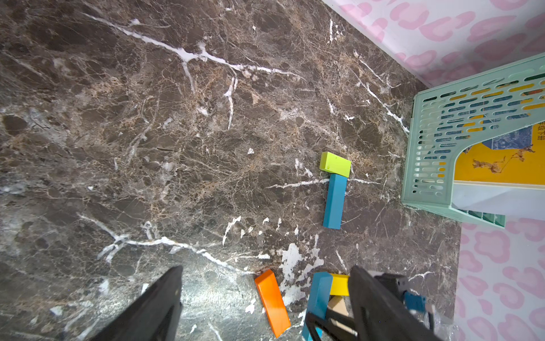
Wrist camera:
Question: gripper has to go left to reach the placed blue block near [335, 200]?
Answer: Nope.

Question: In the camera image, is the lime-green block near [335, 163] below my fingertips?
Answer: Nope.

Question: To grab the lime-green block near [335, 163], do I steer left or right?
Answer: Right, as far as I can tell.

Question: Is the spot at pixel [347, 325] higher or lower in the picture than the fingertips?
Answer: In the picture, the spot at pixel [347, 325] appears lower than the fingertips.

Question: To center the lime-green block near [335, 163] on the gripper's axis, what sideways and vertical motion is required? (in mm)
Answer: To line the gripper up with the lime-green block near [335, 163] in its own frame, it should move 123 mm to the right and 55 mm down.

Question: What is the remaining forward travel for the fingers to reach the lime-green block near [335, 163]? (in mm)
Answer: Something like 245 mm.

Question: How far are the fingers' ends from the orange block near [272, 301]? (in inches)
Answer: Close to 9.2 in.

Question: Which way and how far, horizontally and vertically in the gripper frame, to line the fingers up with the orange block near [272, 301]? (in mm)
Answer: To line the gripper up with the orange block near [272, 301] in its own frame, it should move 9 mm to the right and 205 mm down.

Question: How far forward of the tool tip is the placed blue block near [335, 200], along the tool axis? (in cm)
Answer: 21.8 cm or so.

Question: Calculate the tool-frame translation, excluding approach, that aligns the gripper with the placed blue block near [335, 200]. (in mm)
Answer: Shift 123 mm to the right and 109 mm down.

